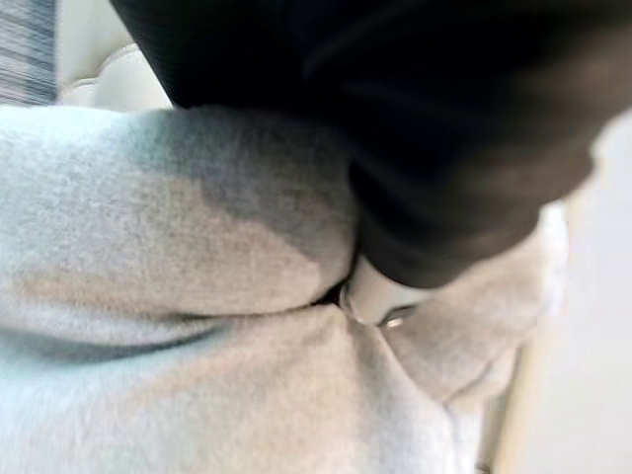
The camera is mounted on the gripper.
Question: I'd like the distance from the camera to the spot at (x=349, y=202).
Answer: 7.6 cm.

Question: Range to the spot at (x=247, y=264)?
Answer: 7.4 cm.

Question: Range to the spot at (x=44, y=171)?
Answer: 6.3 cm.

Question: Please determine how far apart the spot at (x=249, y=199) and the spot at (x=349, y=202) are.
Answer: 2.4 cm.

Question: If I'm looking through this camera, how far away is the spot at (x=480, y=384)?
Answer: 9.8 cm.

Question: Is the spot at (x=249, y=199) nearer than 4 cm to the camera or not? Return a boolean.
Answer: False

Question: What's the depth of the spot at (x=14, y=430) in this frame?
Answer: 7.4 cm.

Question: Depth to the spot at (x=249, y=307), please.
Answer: 7.7 cm.

